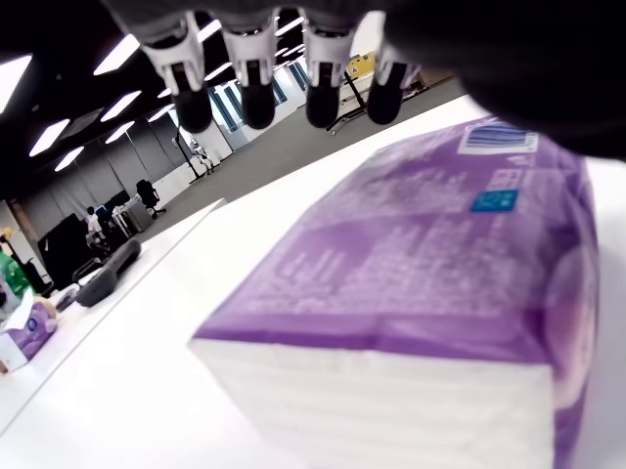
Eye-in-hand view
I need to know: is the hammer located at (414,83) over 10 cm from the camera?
I don't see a hammer.
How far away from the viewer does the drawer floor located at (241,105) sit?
No drawer floor in view, so I can't say.
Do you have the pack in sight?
Yes.
